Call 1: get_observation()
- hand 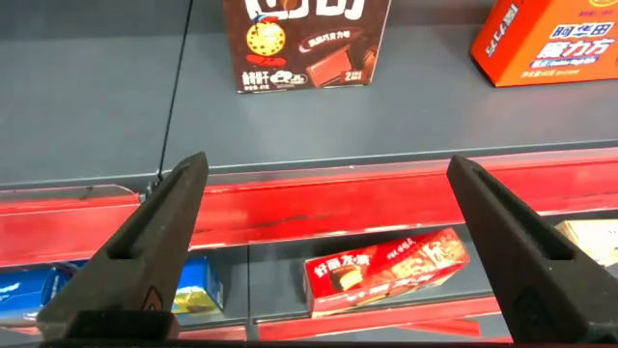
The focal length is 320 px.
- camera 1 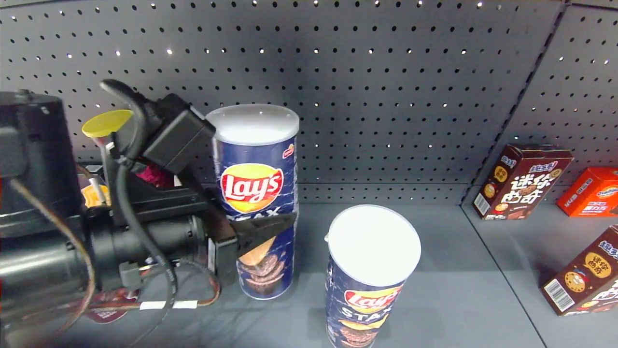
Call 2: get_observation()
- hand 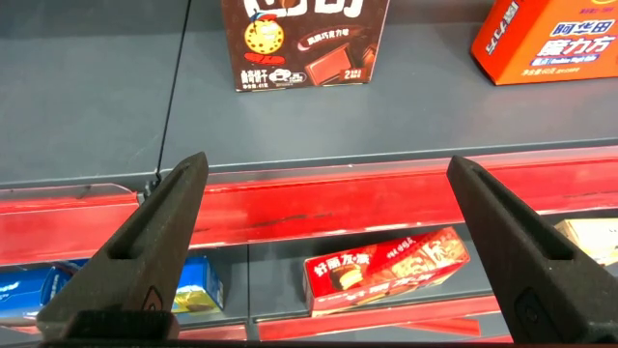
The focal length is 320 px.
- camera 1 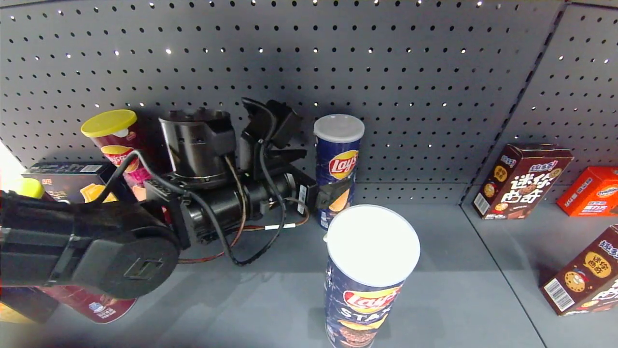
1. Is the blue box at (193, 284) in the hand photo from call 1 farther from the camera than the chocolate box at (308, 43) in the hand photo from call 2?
Yes.
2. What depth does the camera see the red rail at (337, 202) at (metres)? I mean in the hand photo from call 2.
0.186
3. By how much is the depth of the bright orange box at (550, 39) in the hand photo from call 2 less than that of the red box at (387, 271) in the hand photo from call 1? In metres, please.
0.263
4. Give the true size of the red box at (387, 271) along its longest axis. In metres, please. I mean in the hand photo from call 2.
0.241
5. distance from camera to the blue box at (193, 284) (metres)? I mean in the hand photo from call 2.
0.426
